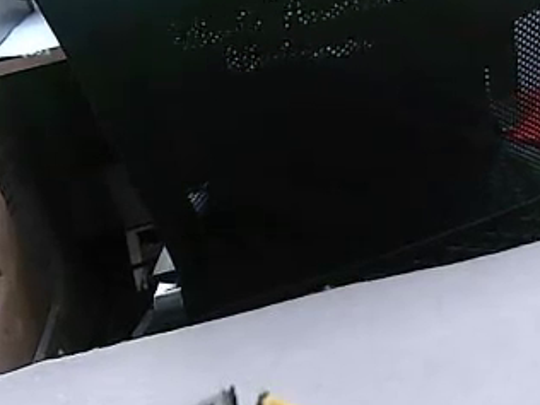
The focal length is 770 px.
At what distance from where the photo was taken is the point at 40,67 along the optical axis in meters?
1.421

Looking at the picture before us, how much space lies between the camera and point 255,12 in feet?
1.645

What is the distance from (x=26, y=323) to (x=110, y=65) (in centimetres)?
74.4

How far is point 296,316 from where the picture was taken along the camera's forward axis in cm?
42.3

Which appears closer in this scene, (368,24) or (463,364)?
(463,364)

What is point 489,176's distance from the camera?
60.9 centimetres

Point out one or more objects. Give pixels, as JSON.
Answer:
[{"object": "black mesh chair", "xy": [428, 110]}]

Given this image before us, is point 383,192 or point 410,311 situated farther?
point 383,192

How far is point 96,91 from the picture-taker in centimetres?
53.7

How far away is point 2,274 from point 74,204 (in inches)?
15.04

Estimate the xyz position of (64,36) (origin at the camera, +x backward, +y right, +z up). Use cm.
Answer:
(-50.5, -13.0, 10.4)

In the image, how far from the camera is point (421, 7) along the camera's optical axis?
512mm

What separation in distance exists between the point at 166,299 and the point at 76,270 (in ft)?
2.599

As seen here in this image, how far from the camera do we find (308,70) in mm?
535

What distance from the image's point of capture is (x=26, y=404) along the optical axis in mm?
402

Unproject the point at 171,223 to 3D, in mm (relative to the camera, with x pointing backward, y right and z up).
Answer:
(-617, -78, -17)

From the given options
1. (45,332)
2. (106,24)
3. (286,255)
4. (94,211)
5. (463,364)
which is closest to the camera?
(463,364)

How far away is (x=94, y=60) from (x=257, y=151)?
13.2 centimetres
